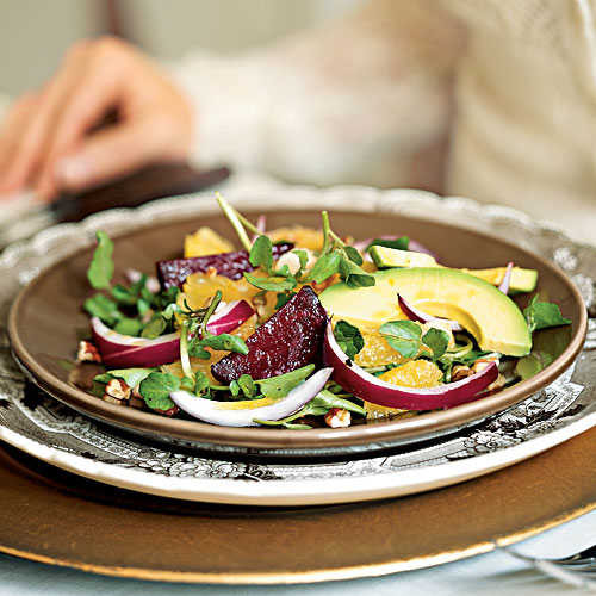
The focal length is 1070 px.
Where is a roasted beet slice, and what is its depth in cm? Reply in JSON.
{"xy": [209, 261], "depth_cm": 43.8}
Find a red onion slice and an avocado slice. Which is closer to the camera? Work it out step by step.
Red onion slice: at (399, 393), depth ≈ 35.6 cm
Avocado slice: at (439, 303), depth ≈ 40.2 cm
Depths: 35.6 < 40.2
Answer: red onion slice
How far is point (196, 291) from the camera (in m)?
0.42
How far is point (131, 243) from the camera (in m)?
0.49
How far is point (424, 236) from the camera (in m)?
0.48
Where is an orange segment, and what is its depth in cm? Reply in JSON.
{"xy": [210, 286], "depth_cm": 41.8}
